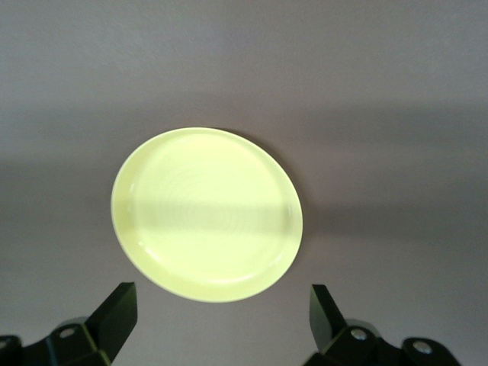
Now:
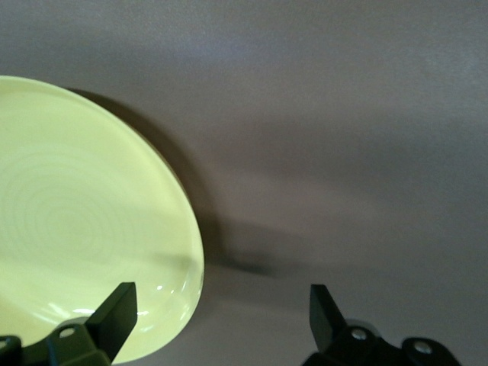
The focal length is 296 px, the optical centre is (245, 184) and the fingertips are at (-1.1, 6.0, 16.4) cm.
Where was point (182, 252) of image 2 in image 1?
[283, 223]
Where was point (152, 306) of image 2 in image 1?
[259, 262]
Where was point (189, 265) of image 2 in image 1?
[289, 231]
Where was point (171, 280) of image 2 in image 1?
[275, 243]
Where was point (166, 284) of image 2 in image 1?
[271, 246]
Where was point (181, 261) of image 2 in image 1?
[283, 229]
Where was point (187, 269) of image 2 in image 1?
[288, 233]
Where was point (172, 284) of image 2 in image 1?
[276, 246]
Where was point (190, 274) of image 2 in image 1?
[290, 237]
